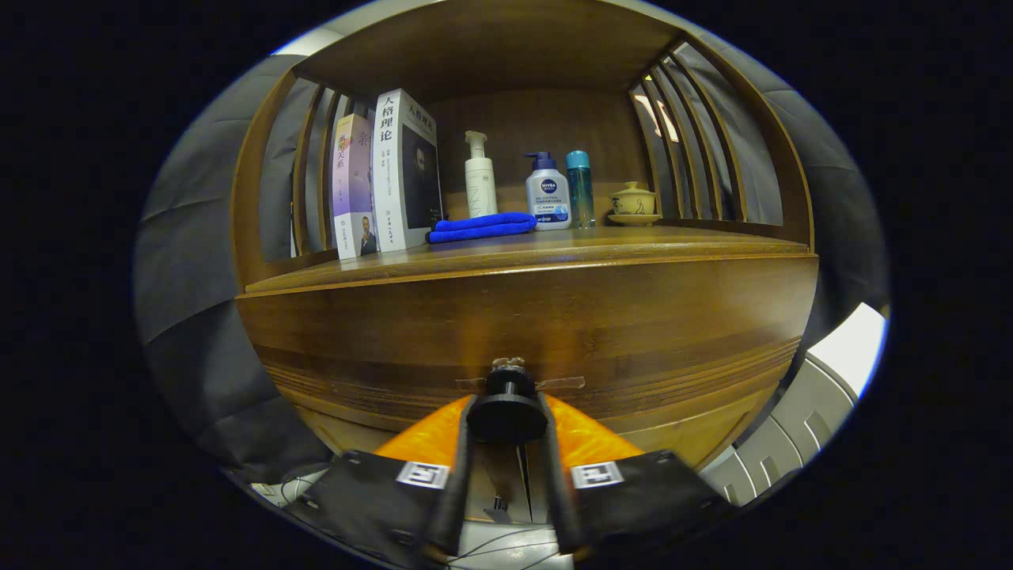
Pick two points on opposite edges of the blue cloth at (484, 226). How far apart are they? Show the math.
Real size ≈ 13.4 cm
Opposite edges: (428, 233), (535, 220)
Size in the image = √((535 - 428)² + (233 - 220)²) = 108 px
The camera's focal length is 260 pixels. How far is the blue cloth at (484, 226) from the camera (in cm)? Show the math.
Depth = focal length × real size / size in the image = 260 × 13.4 / 108 = 32.3 cm
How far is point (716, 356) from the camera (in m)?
0.13
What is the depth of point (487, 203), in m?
0.35
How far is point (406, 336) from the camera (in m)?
0.14
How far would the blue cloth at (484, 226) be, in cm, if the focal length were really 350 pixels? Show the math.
Depth = focal length × real size / size in the image = 350 × 13.4 / 108 = 43.4 cm
